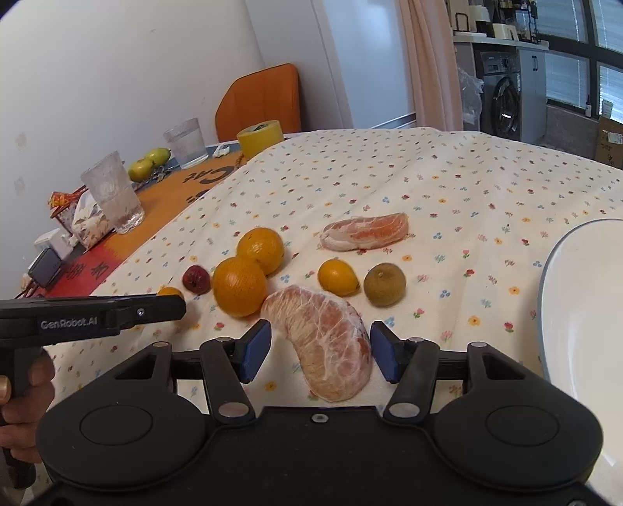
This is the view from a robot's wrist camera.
Compute the depth of the flowered tablecloth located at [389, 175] in camera coordinates.
0.315 m
Could a parallel gripper set to 0.06 m close around the brownish-green fruit located at [385, 284]? Return a boolean.
true
The brownish-green fruit located at [385, 284] is how far from the camera?
0.172 m
Pick the nearer of the white plate and the yellow-orange fruit located at [338, 278].
the white plate
